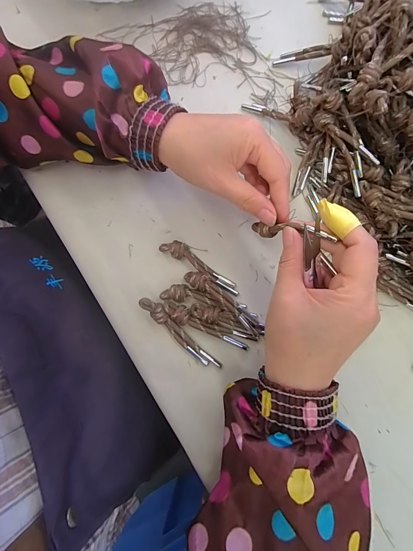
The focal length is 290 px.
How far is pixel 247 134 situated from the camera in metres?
0.20

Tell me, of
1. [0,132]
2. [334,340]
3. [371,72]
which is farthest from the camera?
[0,132]

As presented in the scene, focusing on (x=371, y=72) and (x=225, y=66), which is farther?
(x=225, y=66)

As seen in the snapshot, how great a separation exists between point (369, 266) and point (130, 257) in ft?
0.69

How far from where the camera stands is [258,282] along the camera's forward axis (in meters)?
0.28

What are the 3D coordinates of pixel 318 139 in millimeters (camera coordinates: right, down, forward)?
(109, -134, 267)

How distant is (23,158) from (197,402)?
280 mm

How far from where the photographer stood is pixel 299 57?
291mm

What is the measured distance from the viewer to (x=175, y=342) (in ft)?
0.91

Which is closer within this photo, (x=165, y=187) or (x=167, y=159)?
(x=167, y=159)

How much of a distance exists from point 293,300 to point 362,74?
0.622ft

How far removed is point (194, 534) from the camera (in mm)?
230

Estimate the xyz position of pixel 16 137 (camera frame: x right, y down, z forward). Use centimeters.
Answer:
(-16.7, -12.3, 24.9)

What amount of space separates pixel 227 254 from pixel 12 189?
18.68 inches

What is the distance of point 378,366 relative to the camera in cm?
27.5

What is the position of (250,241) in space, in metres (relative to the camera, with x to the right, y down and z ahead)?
(0.045, -0.036, 0.288)

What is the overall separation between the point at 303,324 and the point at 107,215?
0.22 metres

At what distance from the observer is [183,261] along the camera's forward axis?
0.29 metres

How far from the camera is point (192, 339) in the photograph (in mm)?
277

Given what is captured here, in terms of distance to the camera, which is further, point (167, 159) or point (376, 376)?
point (376, 376)

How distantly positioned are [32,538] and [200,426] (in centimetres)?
12.9

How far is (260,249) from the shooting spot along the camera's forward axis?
287mm

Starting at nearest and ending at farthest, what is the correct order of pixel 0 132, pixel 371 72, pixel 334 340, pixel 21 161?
pixel 334 340 < pixel 371 72 < pixel 0 132 < pixel 21 161
